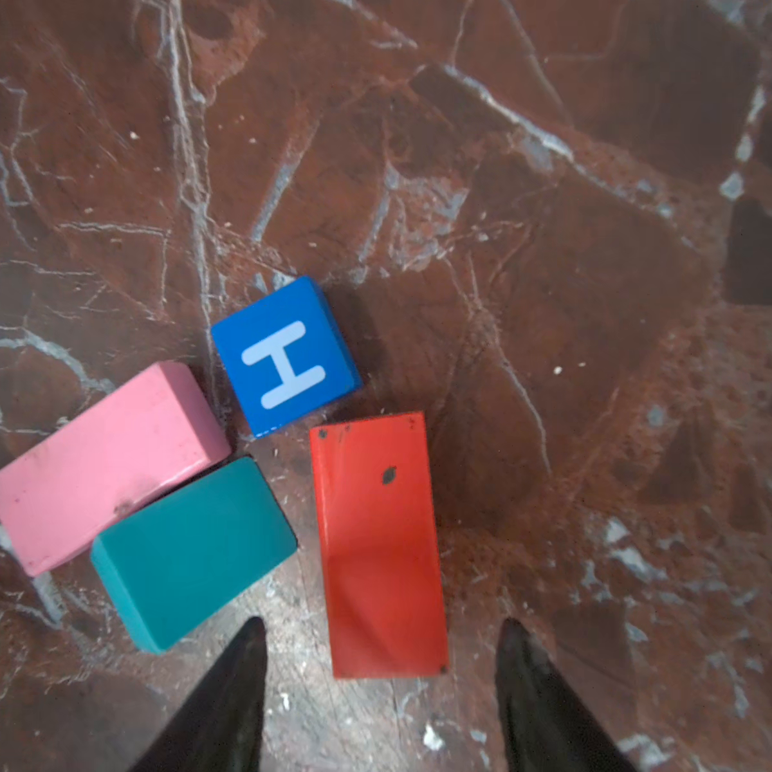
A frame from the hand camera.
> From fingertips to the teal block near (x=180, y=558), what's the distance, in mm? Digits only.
50
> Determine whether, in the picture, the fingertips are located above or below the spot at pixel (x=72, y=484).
below
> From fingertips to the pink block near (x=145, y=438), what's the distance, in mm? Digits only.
74
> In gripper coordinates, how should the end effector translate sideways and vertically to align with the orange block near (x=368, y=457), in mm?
left 1 and up 24
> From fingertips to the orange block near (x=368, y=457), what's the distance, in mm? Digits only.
37
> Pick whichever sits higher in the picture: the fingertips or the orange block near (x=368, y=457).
the orange block near (x=368, y=457)
